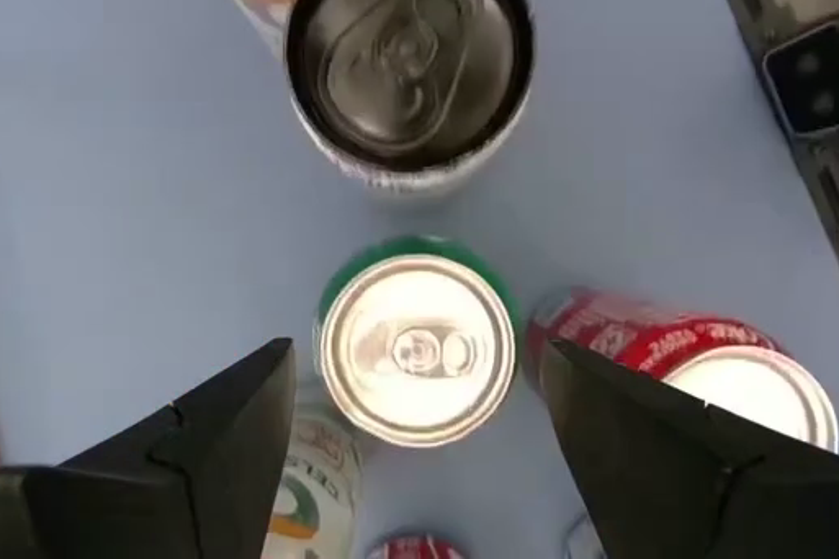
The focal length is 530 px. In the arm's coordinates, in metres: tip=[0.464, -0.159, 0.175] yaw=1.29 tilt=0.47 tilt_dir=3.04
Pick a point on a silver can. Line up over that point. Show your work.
Silver can: at (409, 51)
Where the gripper would land: (419, 355)
Error right in the picture ≈ -0.001 m
Error up in the picture ≈ 0.067 m
Picture right, in the arm's axes = (cos(yaw), sin(yaw)) = (cos(1.29), sin(1.29)) = (0.277, 0.961)
Picture up, in the arm's axes = (-sin(yaw), cos(yaw)) = (-0.961, 0.277)
Move = error right · picture right + error up · picture up = -0.001 · (0.277, 0.961) + 0.067 · (-0.961, 0.277) = (-0.065, 0.018) m
Target = tip + move = (0.464, -0.159) + (-0.065, 0.018) = (0.399, -0.141) m
Distance to move = √((-0.065)² + 0.018²) = 0.067 m
Lined up before moving (within 0.02 m)? 0.067 ≥ 0.02, so no
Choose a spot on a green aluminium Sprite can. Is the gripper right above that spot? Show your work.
Green aluminium Sprite can: at (414, 329)
Where the gripper would land: (419, 355)
Error right in the picture ≈ -0.001 m
Error up in the picture ≈ 0.007 m
Picture right, in the arm's axes = (cos(yaw), sin(yaw)) = (cos(1.29), sin(1.29)) = (0.277, 0.961)
Picture up, in the arm's axes = (-sin(yaw), cos(yaw)) = (-0.961, 0.277)
Move = error right · picture right + error up · picture up = -0.001 · (0.277, 0.961) + 0.007 · (-0.961, 0.277) = (-0.007, 0.001) m
Target = tip + move = (0.464, -0.159) + (-0.007, 0.001) = (0.457, -0.158) m
Distance to move = √((-0.007)² + 0.001²) = 0.007 m
Lined up (within 0.02 m)? 0.007 < 0.02, so yes
